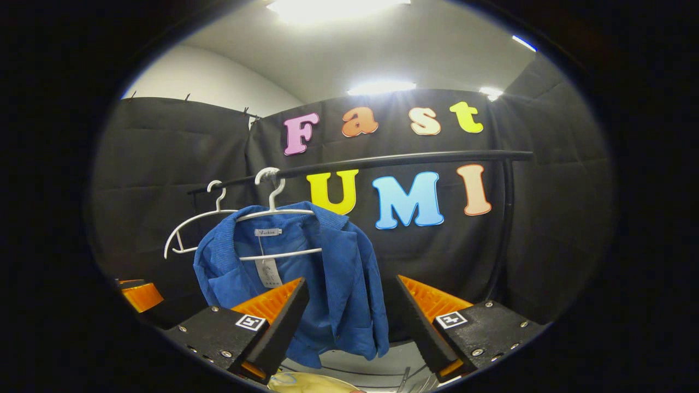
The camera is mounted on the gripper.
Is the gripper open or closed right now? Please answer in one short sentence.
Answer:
The gripper is open.
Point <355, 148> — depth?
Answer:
Maybe 100.9 centimetres.
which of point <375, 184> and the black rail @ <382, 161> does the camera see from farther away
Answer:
Point <375, 184> is the farther one.
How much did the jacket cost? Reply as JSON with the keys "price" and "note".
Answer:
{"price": null, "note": "The photo doesn't show what the jacket cost, so I can't tell."}
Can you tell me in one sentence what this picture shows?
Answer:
A fisheye view past two gripper fingers shows a blue jacket on a white hanger and another white hanger by a black rail, with colorful letters spelling "Fast UMI" on a black curtain behind.
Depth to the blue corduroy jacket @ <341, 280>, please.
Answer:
I'd say 33.4 centimetres.
